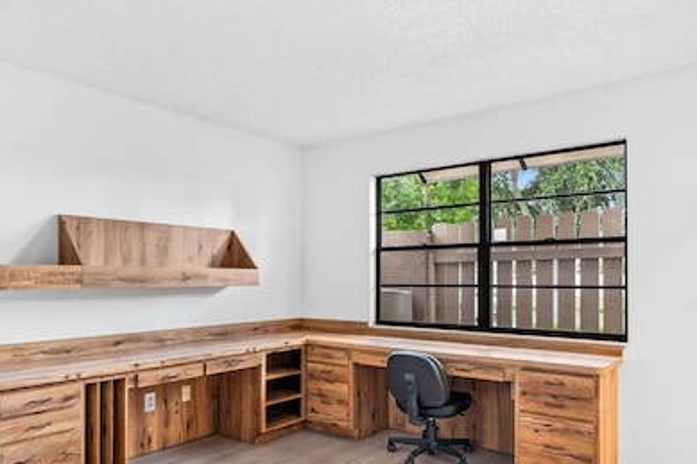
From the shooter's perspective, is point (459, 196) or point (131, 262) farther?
point (459, 196)

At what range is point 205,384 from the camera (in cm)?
440

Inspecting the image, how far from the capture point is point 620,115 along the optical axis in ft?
12.9

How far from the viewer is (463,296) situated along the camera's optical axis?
473cm

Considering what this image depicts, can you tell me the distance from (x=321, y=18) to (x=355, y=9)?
0.19 m

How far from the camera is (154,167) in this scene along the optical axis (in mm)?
4210

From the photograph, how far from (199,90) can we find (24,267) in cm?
168

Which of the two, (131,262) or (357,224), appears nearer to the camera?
(131,262)

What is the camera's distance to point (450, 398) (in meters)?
3.84

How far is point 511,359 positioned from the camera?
3.68m

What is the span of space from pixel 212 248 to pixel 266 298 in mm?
801

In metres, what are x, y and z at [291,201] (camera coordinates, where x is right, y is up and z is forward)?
(-0.57, 0.29, 5.46)

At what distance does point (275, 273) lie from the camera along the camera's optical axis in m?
5.21

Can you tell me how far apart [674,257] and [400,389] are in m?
1.94

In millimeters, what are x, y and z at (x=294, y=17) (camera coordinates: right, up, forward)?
(-280, 1078, 2896)

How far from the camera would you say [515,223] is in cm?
451

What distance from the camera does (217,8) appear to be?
2786mm

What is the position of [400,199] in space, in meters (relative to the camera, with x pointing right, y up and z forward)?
(0.50, 0.30, 5.53)

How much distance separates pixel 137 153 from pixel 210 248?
951 millimetres

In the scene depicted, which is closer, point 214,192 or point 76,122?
point 76,122

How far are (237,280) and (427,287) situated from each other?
1.70 meters
